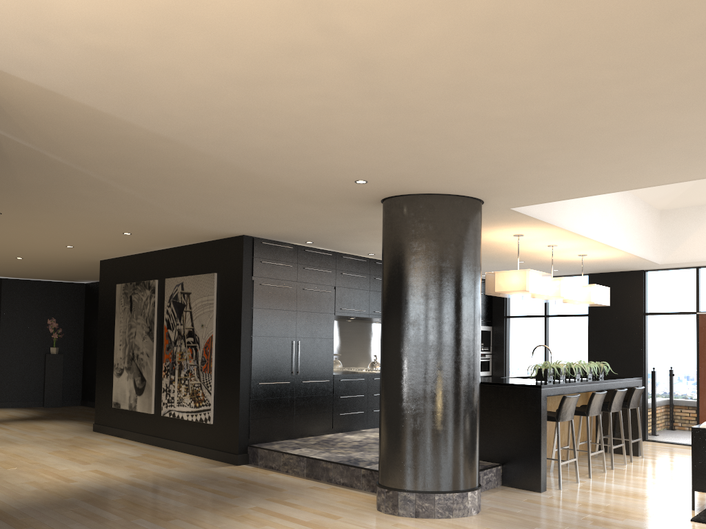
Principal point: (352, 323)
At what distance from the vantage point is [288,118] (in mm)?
3515

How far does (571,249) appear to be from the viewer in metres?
7.88

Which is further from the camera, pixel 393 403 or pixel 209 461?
pixel 209 461

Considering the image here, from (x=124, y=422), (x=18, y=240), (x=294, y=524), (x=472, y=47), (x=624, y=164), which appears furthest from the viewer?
(x=124, y=422)

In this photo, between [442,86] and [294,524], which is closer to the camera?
[442,86]

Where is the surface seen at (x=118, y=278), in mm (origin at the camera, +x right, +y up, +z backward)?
(-3599, 677, -9330)

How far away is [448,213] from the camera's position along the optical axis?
5190 millimetres

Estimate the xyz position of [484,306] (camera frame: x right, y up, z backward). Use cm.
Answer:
(244, 31, -1133)

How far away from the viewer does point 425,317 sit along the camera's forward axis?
515 centimetres

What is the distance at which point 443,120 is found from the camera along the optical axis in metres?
3.51

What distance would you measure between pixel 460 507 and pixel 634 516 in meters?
1.54

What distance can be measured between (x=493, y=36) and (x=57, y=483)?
573 cm

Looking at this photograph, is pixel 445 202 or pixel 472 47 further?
pixel 445 202

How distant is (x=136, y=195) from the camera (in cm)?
542

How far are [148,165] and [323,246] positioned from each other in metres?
3.73

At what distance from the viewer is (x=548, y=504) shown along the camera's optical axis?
561cm

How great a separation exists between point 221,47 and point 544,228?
470 centimetres

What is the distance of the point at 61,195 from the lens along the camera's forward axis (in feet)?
17.9

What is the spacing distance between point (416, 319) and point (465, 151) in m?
1.58

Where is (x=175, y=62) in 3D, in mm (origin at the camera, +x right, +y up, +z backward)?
(-829, 1217, -2840)

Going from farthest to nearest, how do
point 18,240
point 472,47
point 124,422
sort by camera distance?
point 124,422 → point 18,240 → point 472,47

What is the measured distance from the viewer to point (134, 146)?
160 inches

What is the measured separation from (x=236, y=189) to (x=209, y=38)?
2.56m
